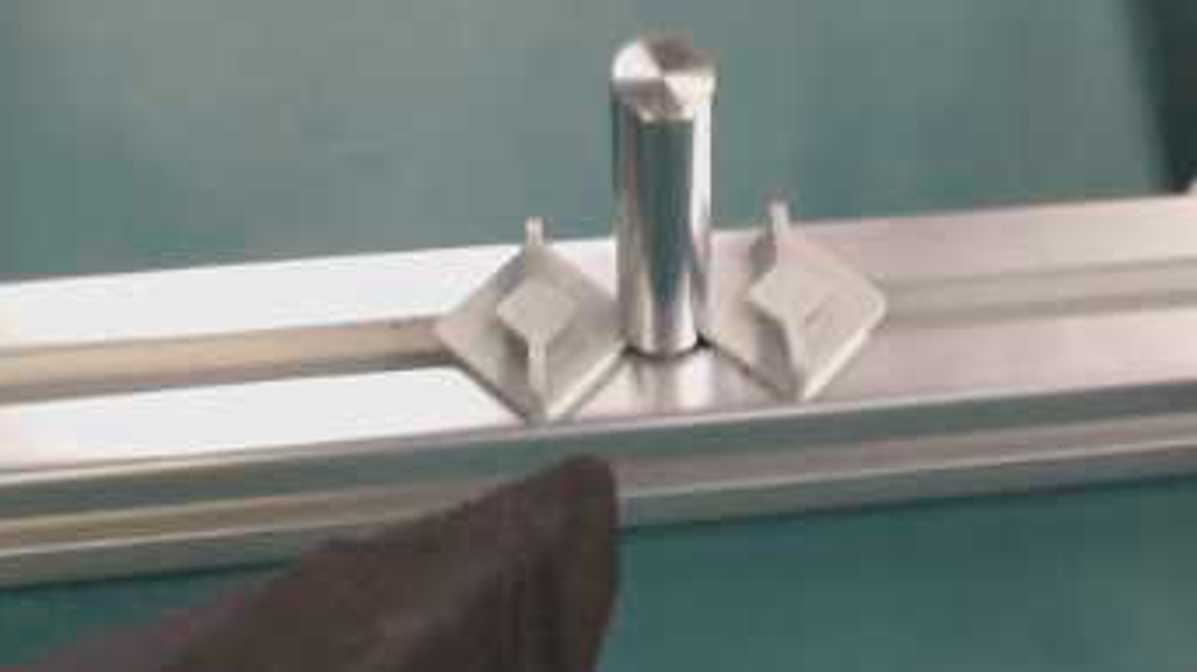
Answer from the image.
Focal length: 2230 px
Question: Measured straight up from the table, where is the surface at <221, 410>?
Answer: about 2.7 centimeters

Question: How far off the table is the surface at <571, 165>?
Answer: about 0.0 centimeters

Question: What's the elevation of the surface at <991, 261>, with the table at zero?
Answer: about 3.0 centimeters

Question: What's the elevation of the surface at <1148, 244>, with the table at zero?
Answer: about 3.0 centimeters

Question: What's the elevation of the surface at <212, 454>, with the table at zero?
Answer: about 2.8 centimeters

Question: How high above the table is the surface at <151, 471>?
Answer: about 2.6 centimeters

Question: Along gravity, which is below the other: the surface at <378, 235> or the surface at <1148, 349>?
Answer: the surface at <378, 235>

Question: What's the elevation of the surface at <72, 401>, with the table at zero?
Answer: about 2.6 centimeters

